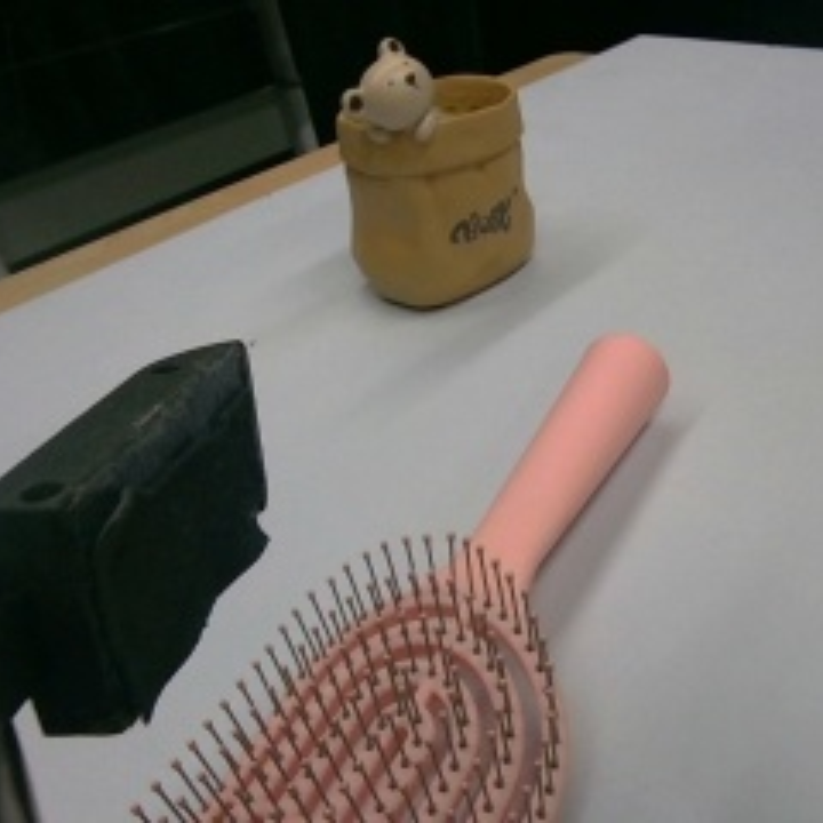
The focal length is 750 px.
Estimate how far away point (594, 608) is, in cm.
19.7
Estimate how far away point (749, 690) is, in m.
0.174
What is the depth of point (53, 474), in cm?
6.8
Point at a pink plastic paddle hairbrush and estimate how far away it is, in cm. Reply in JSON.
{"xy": [402, 728], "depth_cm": 15.7}
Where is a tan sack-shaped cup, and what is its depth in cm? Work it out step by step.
Location: (444, 231)
Edges: (421, 66), (452, 301)
Size in the image = √((452 − 421)² + (301 − 66)²) = 237 px
True size ≈ 9.3 cm
Depth = focal length × true size / size in the image = 750 × 9.3 / 237 = 29.4 cm
